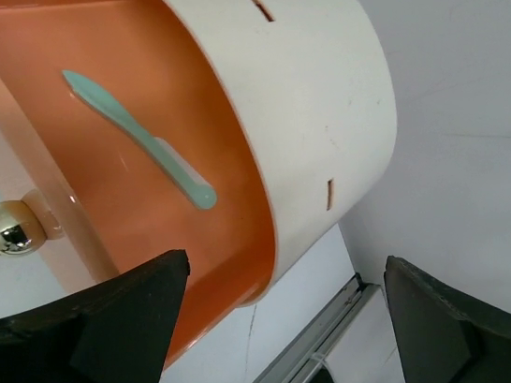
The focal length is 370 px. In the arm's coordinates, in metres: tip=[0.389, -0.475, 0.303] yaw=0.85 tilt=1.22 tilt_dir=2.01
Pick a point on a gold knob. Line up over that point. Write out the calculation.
Gold knob: pixel (16, 238)
Spot straight below the gripper: (166, 266)
Offset right in the image ≈ -0.077 m
Offset up in the image ≈ 0.008 m
Image right, in the arm's axes = (cos(yaw), sin(yaw)) = (cos(0.85), sin(0.85)) = (0.660, 0.751)
Image up, in the arm's axes = (-sin(yaw), cos(yaw)) = (-0.751, 0.660)
Move = offset right * image right + offset up * image up = -0.077 * (0.660, 0.751) + 0.008 * (-0.751, 0.660) = (-0.057, -0.053) m
New position = tip + move = (0.389, -0.475) + (-0.057, -0.053) = (0.332, -0.528) m
Distance to move = sqrt((-0.057)^2 + (-0.053)^2) = 0.078 m
Lined up already (within 0.02 m)? 0.078 >= 0.02, so no
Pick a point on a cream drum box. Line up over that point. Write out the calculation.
Cream drum box: pixel (317, 114)
Spot straight below the gripper: (166, 266)
Offset right in the image ≈ 0.049 m
Offset up in the image ≈ 0.087 m
Image right, in the arm's axes = (cos(yaw), sin(yaw)) = (cos(0.85), sin(0.85)) = (0.660, 0.751)
Image up, in the arm's axes = (-sin(yaw), cos(yaw)) = (-0.751, 0.660)
Move = offset right * image right + offset up * image up = 0.049 * (0.660, 0.751) + 0.087 * (-0.751, 0.660) = (-0.033, 0.094) m
New position = tip + move = (0.389, -0.475) + (-0.033, 0.094) = (0.356, -0.381) m
Distance to move = sqrt((-0.033)^2 + 0.094^2) = 0.100 m
Lined up already (within 0.02 m)? 0.100 >= 0.02, so no
